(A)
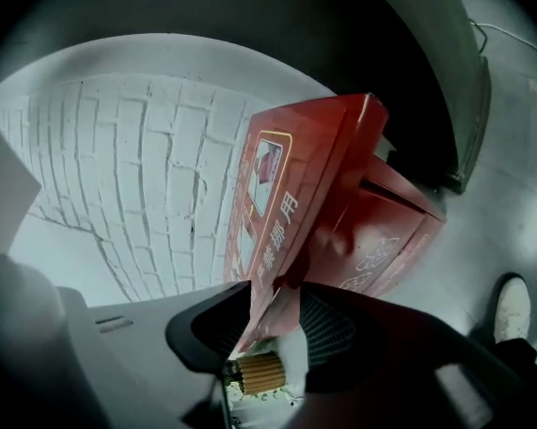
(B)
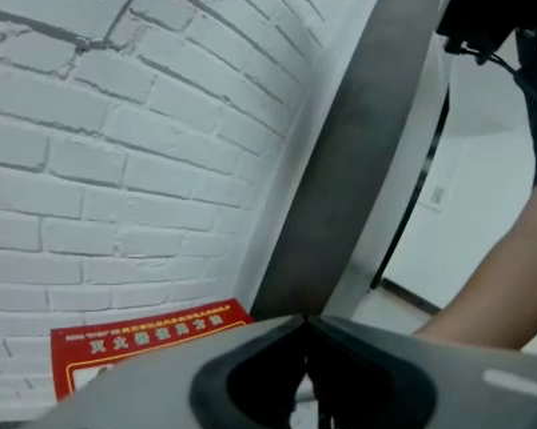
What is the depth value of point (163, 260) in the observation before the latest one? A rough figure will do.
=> 14 in.
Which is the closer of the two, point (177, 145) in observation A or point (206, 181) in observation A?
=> Point (177, 145) in observation A.
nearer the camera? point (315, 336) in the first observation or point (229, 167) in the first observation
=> Point (315, 336) in the first observation.
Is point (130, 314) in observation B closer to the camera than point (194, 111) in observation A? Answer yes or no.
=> No.
